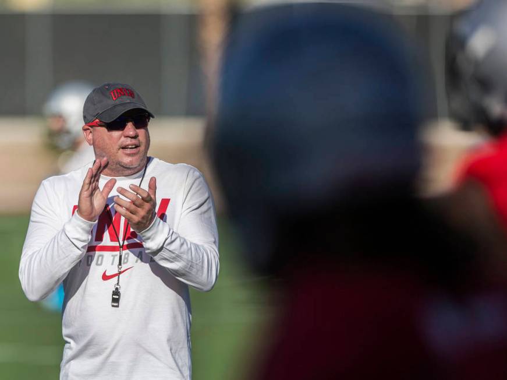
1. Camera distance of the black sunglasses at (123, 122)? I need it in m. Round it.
3.8 meters
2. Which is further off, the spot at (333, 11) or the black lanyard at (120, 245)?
the black lanyard at (120, 245)
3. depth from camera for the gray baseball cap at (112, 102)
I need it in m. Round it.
3.8 meters
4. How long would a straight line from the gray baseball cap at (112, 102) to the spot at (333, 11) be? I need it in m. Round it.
1.6 meters
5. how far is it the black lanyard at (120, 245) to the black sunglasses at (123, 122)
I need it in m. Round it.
0.3 meters
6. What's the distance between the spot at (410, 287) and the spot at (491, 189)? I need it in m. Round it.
0.2 meters
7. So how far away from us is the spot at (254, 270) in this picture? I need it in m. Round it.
2.3 meters
